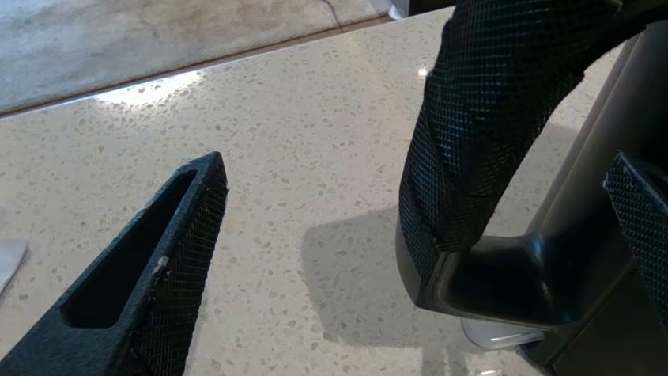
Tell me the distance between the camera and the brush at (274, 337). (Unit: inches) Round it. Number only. Not in the image
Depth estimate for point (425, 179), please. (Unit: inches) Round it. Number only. 5
